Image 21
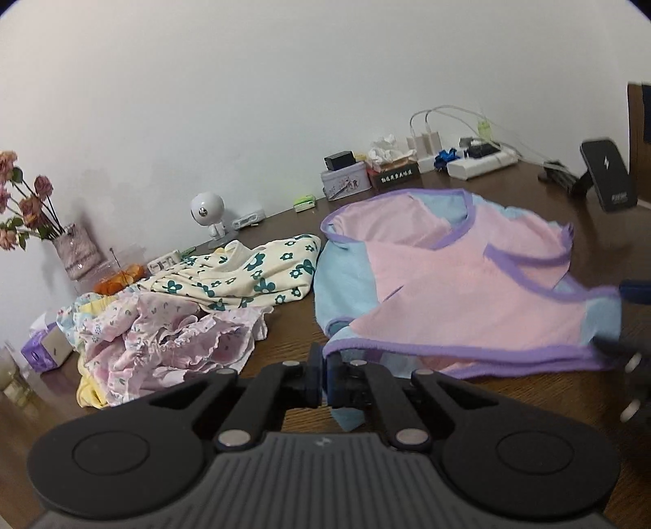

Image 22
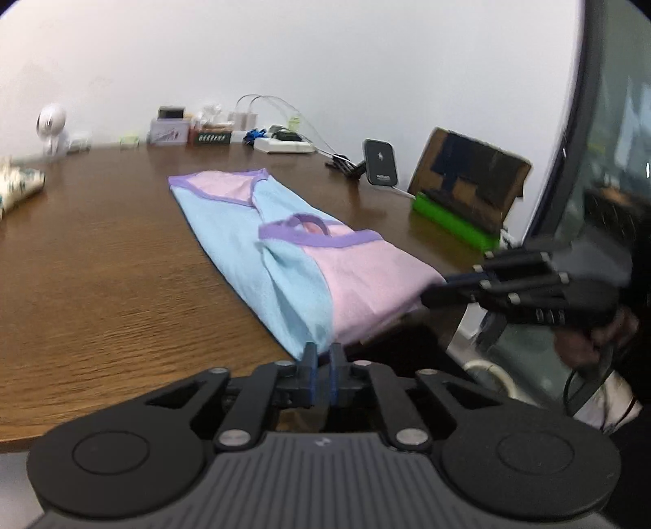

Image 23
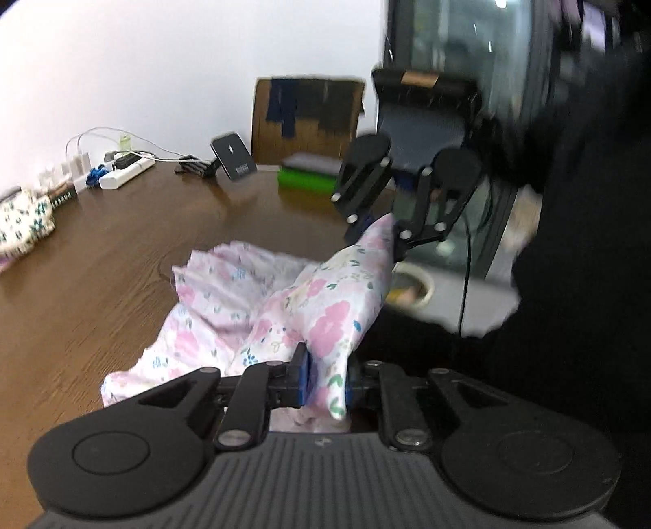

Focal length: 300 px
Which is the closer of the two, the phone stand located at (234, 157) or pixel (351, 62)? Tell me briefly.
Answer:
Closer: the phone stand located at (234, 157)
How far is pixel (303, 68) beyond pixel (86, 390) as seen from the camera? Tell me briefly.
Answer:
839 millimeters, approximately.
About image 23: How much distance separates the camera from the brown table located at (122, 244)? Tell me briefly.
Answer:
Roughly 400 millimeters from the viewpoint.
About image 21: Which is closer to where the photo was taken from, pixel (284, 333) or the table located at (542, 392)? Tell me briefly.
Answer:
The table located at (542, 392), I think.
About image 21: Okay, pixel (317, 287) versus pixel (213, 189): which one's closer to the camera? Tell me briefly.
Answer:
pixel (317, 287)
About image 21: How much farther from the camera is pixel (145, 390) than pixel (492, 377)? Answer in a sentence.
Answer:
It's 48 millimeters deeper.
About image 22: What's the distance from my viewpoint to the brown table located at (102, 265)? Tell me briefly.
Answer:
Estimated at 218 millimeters.
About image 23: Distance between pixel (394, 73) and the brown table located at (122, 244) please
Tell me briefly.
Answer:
Around 439 millimeters, point to point.
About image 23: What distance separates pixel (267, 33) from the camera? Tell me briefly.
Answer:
952 millimeters or so.
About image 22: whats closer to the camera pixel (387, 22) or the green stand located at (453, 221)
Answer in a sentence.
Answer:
The green stand located at (453, 221) is the nearer one.
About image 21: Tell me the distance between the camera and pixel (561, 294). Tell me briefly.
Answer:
193 millimeters or so.
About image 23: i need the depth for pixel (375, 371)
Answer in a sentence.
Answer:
That's 100 millimeters.
